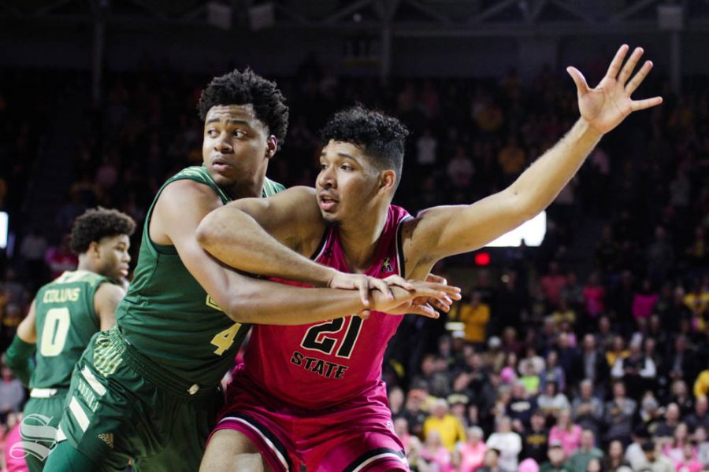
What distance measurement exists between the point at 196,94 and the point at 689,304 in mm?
10250

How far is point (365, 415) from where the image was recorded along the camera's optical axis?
4.34 metres

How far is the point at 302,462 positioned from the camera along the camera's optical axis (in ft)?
14.0

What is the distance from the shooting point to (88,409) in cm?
424

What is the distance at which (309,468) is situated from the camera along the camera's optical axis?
4.27m

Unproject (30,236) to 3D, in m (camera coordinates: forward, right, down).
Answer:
(15.44, -5.40, 0.01)

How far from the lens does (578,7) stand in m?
18.6

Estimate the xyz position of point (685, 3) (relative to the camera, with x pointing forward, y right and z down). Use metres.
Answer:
(18.44, 6.59, -4.63)

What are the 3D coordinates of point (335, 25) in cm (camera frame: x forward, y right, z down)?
(1970, -41, -448)

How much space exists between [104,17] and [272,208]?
17056 mm

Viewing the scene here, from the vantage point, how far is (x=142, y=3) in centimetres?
1920

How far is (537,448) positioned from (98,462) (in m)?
8.10

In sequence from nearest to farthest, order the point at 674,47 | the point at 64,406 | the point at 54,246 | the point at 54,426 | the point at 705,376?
the point at 64,406, the point at 54,426, the point at 705,376, the point at 54,246, the point at 674,47

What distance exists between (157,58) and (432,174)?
7.59 m

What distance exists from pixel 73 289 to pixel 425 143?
1185 centimetres

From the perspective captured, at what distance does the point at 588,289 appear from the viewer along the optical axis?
14.3 meters

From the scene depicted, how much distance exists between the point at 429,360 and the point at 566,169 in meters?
9.23

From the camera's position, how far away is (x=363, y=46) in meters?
20.0

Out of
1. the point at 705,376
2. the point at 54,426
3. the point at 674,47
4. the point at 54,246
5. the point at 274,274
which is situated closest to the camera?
the point at 274,274

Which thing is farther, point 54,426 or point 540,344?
point 540,344

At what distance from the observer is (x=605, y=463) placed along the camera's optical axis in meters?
11.3

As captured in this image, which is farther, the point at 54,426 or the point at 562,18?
the point at 562,18

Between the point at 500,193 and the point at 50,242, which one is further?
the point at 50,242
